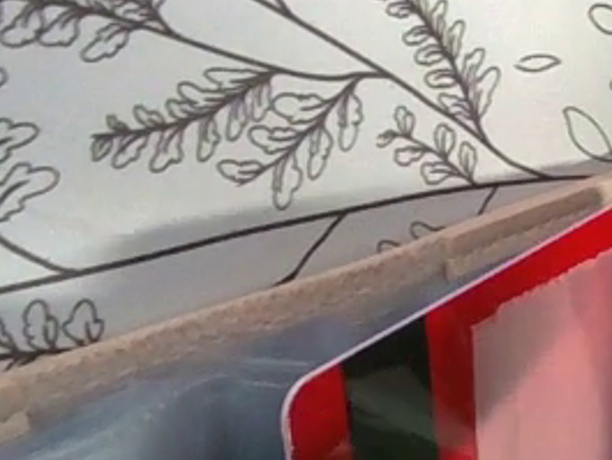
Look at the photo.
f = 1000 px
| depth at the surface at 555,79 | 11.4 centimeters |
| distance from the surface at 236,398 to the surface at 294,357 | 0.8 centimeters |
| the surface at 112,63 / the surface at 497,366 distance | 5.3 centimeters |
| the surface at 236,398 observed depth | 9.9 centimeters |
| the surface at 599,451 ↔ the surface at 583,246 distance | 2.8 centimeters |
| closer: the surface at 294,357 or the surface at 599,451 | the surface at 294,357 |
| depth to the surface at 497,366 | 11.3 centimeters |
